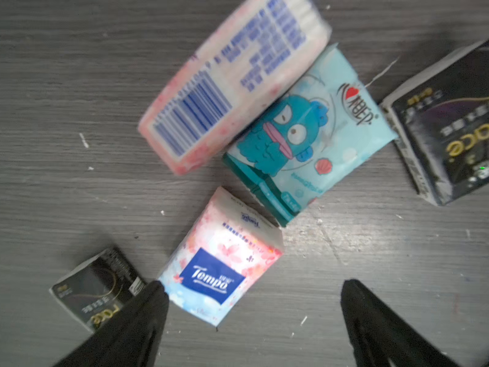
**Question:** Tell me whether the pink-white packet seen at column 222, row 269 or the teal packet seen at column 301, row 136 is closer to the end effector's fingertips.
A: the teal packet
B: the pink-white packet
**Answer:** B

